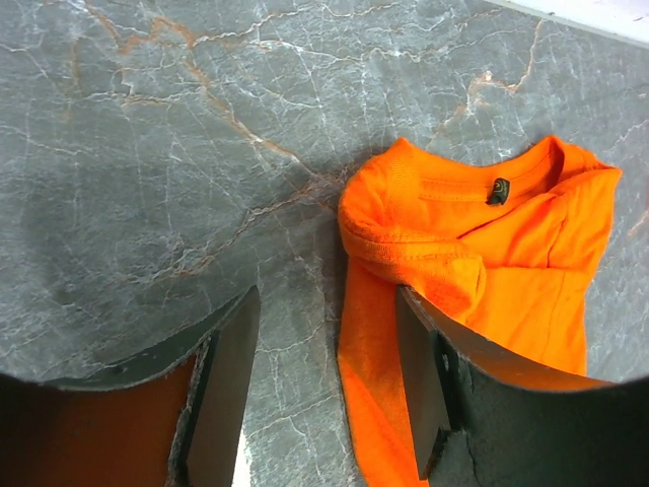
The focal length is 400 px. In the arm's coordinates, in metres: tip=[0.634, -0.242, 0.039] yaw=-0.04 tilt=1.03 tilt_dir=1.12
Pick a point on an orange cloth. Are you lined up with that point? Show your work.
Orange cloth: at (508, 268)
Going straight down, the gripper lands at: (299, 290)
Gap right in the picture ≈ 0.135 m
Gap up in the picture ≈ 0.006 m
Picture right, in the arm's axes = (cos(yaw), sin(yaw)) = (cos(-0.04), sin(-0.04)) = (0.999, -0.040)
Picture up, in the arm's axes = (-sin(yaw), cos(yaw)) = (0.040, 0.999)
Move = gap right · picture right + gap up · picture up = 0.135 · (0.999, -0.040) + 0.006 · (0.040, 0.999) = (0.135, 0.001) m
Goal = tip + move = (0.634, -0.242) + (0.135, 0.001) = (0.769, -0.241) m
Length of the move = √(0.135² + 0.001²) = 0.135 m
Lined up (within 0.02 m)? 0.135 ≥ 0.02, so no
